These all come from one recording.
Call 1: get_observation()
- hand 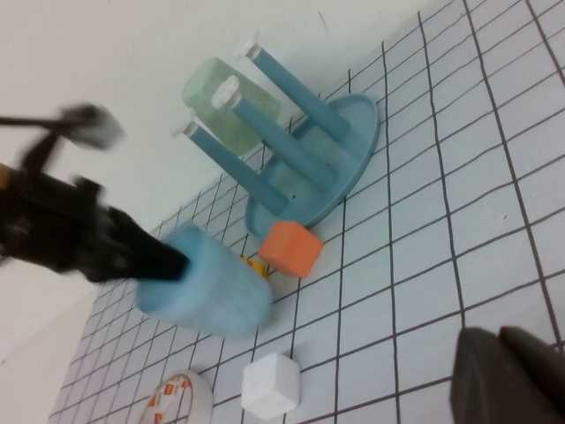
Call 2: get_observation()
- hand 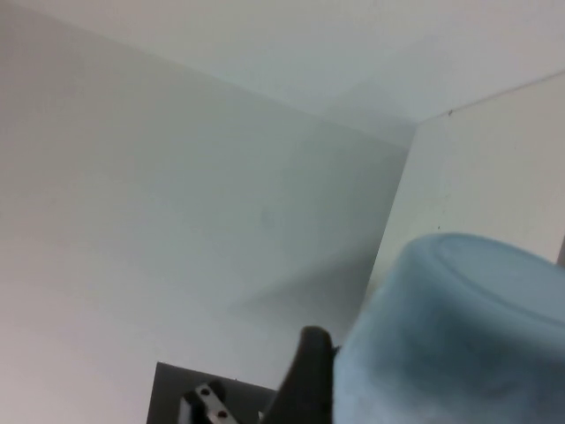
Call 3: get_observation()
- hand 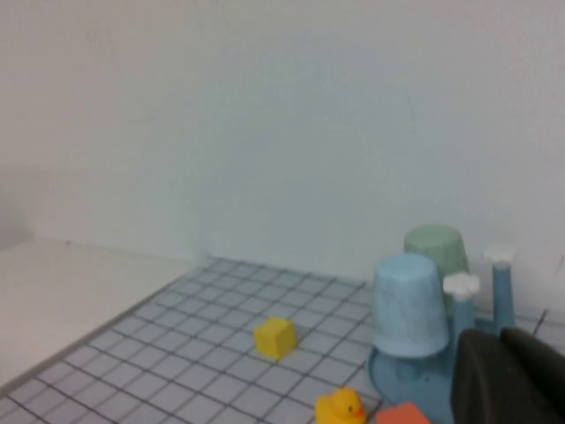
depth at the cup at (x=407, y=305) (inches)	18
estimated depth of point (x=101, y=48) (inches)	31
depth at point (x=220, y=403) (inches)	21
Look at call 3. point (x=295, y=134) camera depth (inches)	26
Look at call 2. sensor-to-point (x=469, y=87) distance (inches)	32
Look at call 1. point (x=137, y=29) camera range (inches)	22
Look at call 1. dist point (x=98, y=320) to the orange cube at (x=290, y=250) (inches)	16
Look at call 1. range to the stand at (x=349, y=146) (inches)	19
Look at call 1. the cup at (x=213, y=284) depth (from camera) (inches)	14
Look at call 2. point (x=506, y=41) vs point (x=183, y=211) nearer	point (x=506, y=41)
